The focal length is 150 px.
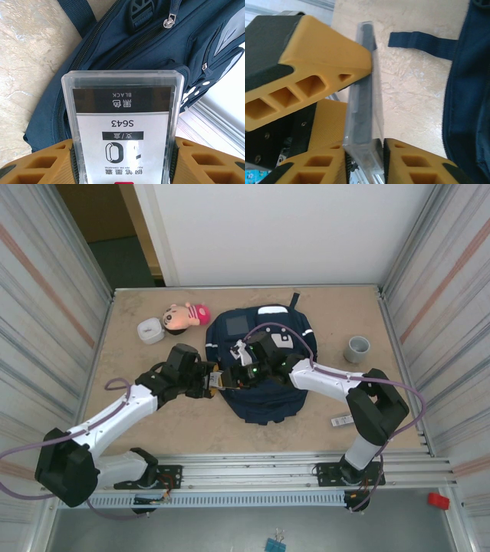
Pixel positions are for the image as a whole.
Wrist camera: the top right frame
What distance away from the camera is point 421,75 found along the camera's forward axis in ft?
0.71

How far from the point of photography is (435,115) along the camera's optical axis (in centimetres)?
20.0

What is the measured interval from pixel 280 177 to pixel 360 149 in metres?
0.03

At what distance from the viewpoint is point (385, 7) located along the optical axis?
0.28 metres

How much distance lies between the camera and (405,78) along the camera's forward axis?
0.24 meters

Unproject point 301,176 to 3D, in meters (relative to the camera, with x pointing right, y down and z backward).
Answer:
(-0.027, 0.034, -0.059)

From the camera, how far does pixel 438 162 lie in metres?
0.06

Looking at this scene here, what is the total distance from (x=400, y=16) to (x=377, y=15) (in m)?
0.06

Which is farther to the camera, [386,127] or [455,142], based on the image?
[386,127]

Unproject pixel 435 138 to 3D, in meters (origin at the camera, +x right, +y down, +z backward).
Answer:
(0.091, 0.063, -0.200)

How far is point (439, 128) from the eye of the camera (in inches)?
7.71

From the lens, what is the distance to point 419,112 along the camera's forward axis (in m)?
0.22

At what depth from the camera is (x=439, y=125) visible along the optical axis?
0.642 feet

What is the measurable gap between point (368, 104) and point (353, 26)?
352 millimetres

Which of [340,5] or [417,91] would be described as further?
[340,5]

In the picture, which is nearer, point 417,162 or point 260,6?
point 417,162

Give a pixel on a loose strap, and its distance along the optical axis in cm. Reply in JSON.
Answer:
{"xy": [421, 42], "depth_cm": 21.0}

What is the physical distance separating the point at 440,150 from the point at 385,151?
0.476ft
